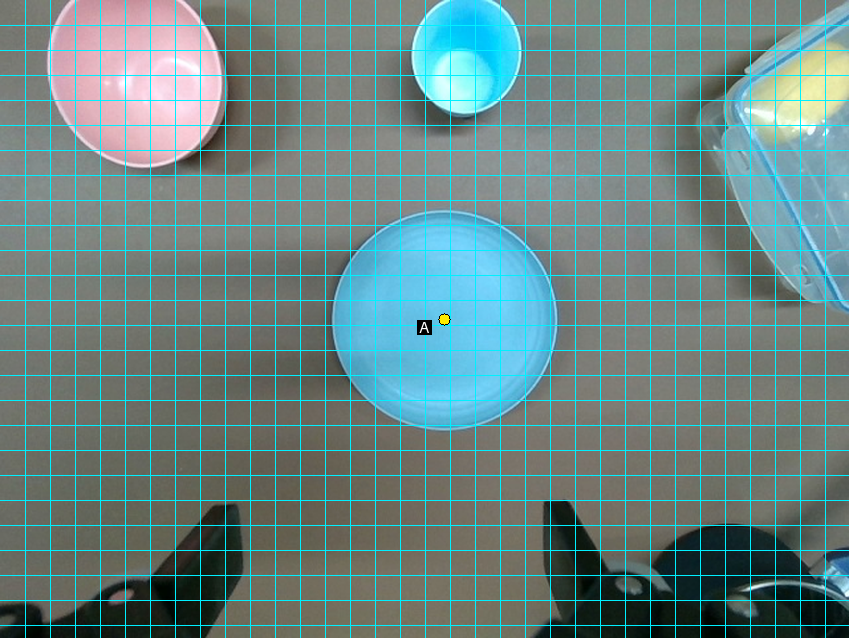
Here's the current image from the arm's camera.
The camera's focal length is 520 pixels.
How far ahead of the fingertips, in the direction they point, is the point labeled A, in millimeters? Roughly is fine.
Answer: 317
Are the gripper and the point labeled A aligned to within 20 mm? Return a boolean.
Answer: False
